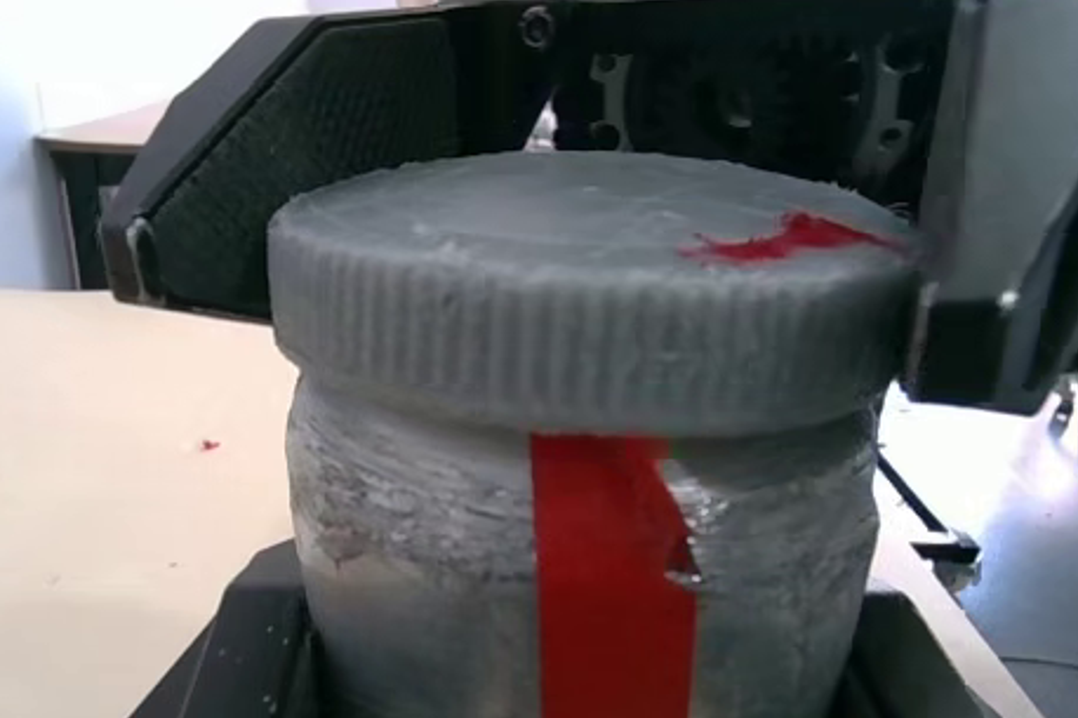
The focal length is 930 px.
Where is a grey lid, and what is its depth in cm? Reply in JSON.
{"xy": [518, 290], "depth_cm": 5.4}
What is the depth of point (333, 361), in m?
0.061
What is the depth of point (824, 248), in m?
0.060
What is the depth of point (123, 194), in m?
0.071
